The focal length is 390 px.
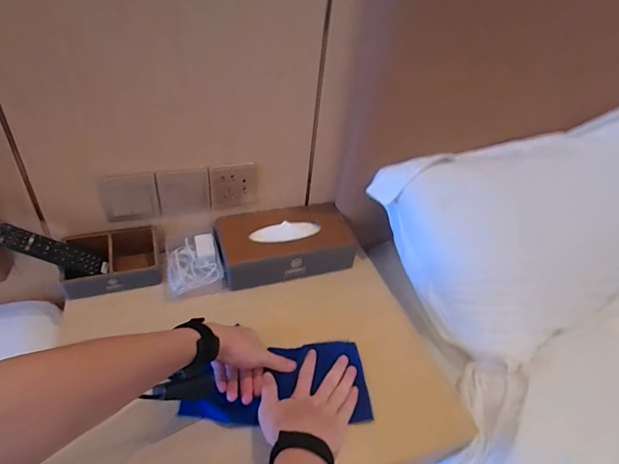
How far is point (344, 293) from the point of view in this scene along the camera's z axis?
2.251 ft

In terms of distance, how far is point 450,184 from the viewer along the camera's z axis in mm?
692

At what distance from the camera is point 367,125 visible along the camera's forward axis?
0.696 metres

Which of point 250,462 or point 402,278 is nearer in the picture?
point 250,462

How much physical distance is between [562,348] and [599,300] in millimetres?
154

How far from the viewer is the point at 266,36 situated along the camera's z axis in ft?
1.873

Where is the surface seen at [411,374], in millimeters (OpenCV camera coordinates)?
(142, 201, 572)

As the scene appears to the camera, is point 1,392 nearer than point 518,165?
Yes

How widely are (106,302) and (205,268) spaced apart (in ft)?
0.566

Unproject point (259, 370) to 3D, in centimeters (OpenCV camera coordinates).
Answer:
(-7.2, 19.3, 55.3)

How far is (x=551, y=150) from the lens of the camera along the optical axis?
2.510ft

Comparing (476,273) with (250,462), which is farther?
(476,273)

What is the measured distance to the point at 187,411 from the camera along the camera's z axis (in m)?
0.515

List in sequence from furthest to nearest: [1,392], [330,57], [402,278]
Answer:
1. [402,278]
2. [330,57]
3. [1,392]

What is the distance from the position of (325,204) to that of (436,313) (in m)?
0.289

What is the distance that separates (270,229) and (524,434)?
49.0 centimetres

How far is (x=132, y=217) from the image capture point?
0.656 meters

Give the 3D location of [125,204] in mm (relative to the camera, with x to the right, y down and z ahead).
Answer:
(-313, -48, 641)

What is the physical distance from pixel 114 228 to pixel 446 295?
591mm

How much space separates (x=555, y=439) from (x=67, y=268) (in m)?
0.769

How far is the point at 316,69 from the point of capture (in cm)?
62.1

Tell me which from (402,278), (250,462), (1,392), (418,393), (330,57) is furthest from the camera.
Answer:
(402,278)

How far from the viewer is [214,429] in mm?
504
